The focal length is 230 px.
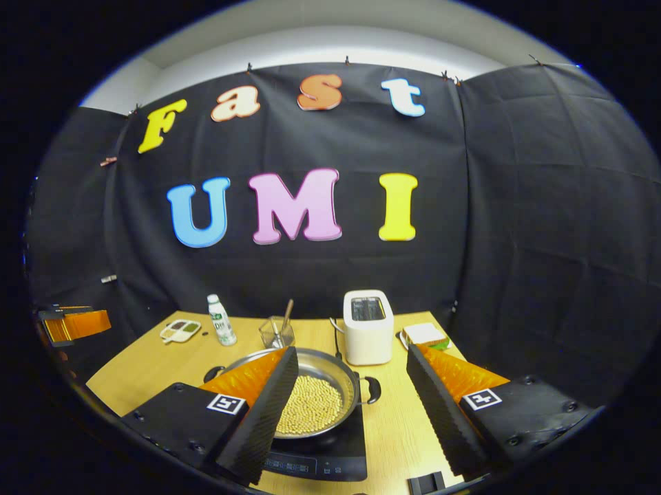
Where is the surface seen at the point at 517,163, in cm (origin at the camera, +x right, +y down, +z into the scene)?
(75.5, -40.5, 59.8)

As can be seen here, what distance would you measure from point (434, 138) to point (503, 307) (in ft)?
3.083

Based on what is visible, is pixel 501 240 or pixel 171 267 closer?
pixel 501 240

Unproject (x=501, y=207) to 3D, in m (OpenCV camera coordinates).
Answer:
(0.724, -0.204, 0.720)

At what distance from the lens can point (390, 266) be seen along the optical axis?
3.091 feet

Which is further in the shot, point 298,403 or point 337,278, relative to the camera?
point 337,278

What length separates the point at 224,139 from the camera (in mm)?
817

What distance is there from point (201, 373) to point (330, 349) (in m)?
0.413

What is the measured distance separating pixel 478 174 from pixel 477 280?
578mm

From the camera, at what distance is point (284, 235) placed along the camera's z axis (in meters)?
0.908

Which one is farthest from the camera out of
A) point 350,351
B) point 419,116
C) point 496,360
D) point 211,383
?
point 419,116

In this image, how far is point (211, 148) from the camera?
0.816m

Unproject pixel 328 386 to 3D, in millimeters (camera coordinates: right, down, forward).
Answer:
(-11, 332, 382)

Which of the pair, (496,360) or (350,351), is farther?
(496,360)

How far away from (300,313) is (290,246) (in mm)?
351

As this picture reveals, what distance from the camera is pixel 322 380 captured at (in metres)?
0.397

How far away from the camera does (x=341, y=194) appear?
0.889 meters

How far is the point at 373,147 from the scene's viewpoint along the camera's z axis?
85.9 centimetres

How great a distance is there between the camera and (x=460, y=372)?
8.2cm

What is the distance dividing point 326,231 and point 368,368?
616mm

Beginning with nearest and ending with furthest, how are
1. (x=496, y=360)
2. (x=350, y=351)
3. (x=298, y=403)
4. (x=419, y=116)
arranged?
(x=298, y=403), (x=350, y=351), (x=496, y=360), (x=419, y=116)

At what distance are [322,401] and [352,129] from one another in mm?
1073

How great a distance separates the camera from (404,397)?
1.197 ft
